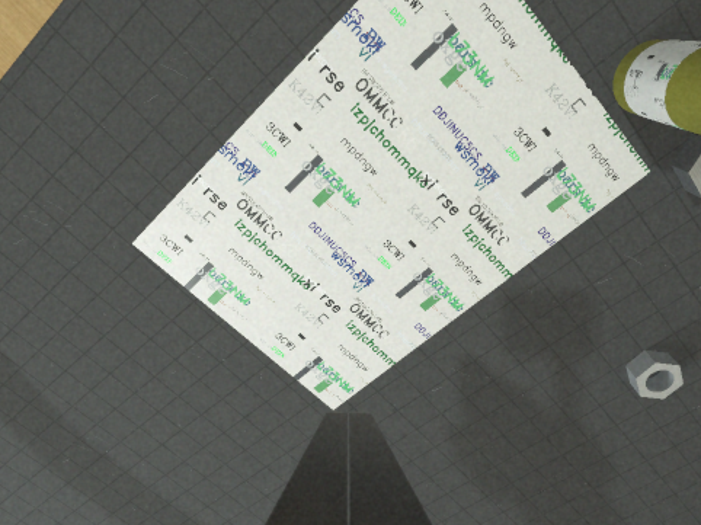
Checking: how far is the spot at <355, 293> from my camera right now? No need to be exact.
approx. 39 cm
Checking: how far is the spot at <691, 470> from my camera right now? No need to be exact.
approx. 46 cm
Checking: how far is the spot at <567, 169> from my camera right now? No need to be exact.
approx. 35 cm
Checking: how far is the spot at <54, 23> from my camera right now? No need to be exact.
approx. 31 cm
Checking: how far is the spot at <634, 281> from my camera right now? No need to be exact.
approx. 38 cm
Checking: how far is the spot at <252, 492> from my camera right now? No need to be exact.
approx. 48 cm
